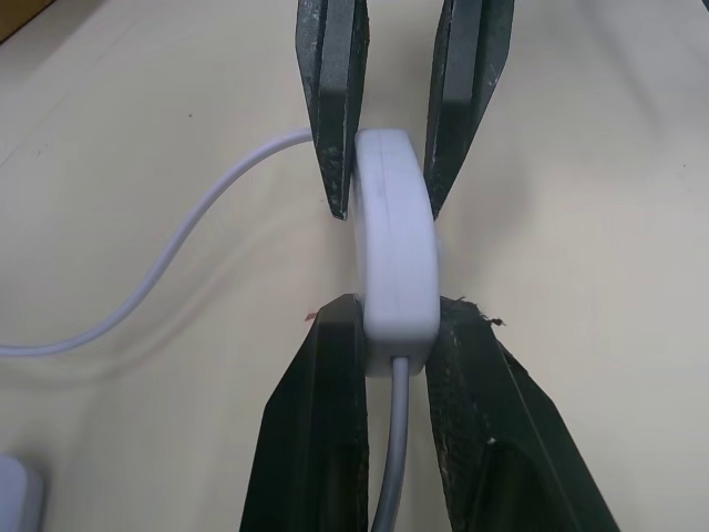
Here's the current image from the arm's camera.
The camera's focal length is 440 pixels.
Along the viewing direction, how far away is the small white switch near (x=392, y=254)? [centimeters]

7.9

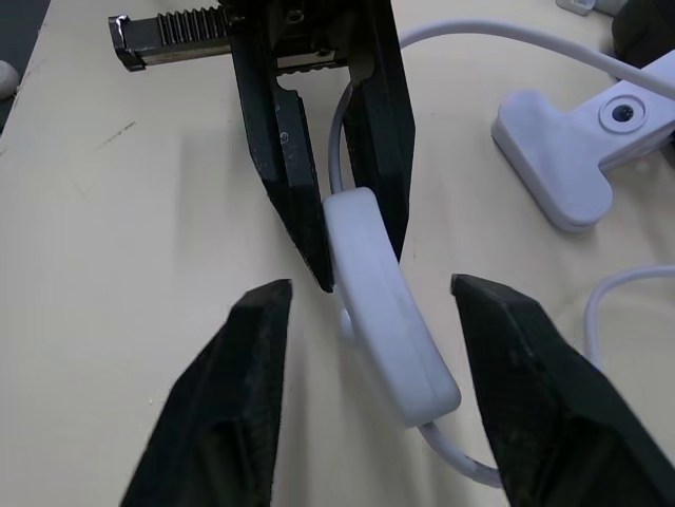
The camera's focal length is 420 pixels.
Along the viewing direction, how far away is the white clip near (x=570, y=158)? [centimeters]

19.4

